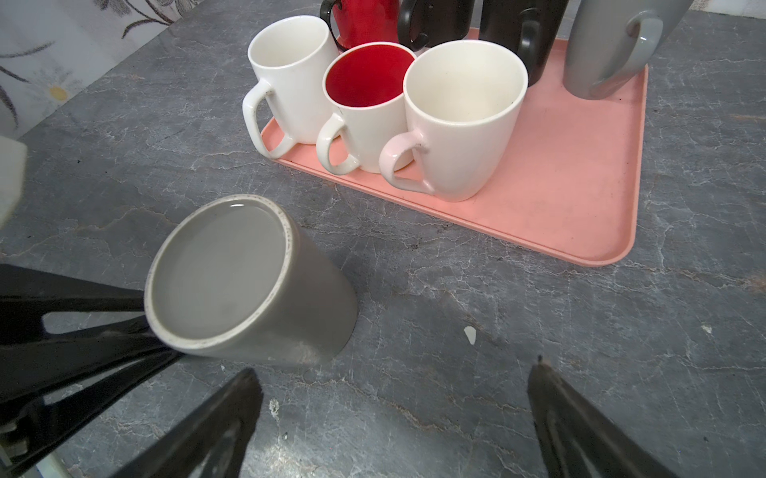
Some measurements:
Query: Say right or left: where are the gripper jaws relative to the mug seen at 231,281 in the photo?
Result: Right.
Query: As seen in the frame, should the mug seen at 231,281 be carried up or down to reach the pink tray seen at 559,186?
Result: Up.
Query: In this photo, is the gripper on the right or the left side of the pink tray seen at 559,186?
Result: Left.
Query: compared to the mug seen at 231,281, is the pink tray seen at 559,186 farther from or closer to the camera?
Result: Farther.
